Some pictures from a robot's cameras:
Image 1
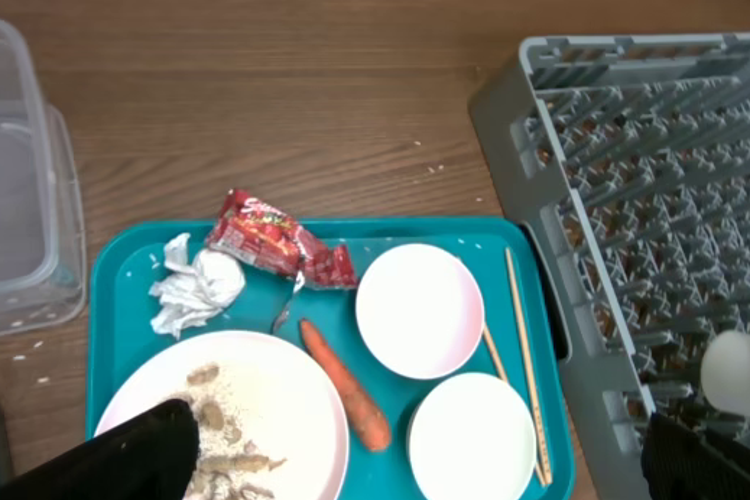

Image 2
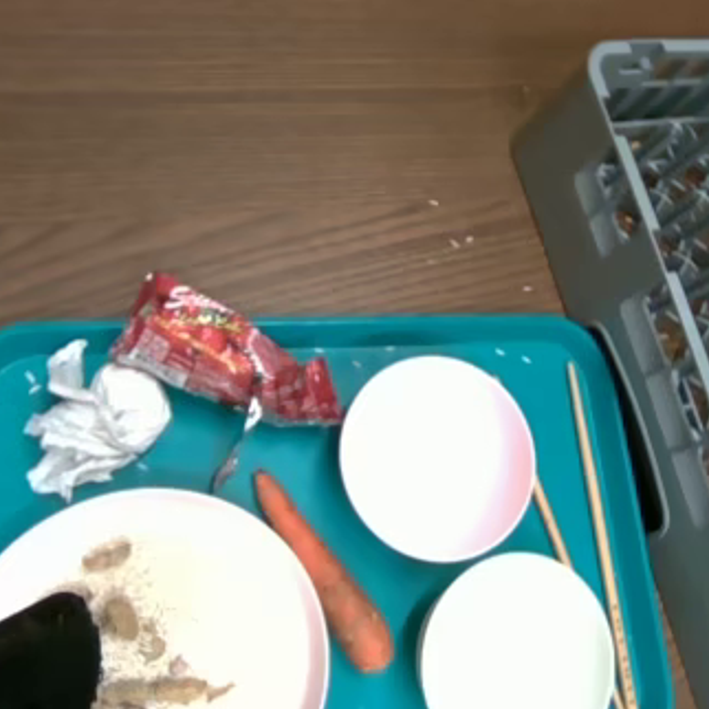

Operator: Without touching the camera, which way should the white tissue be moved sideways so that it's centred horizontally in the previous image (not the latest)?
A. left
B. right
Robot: B
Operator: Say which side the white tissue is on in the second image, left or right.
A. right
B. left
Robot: B
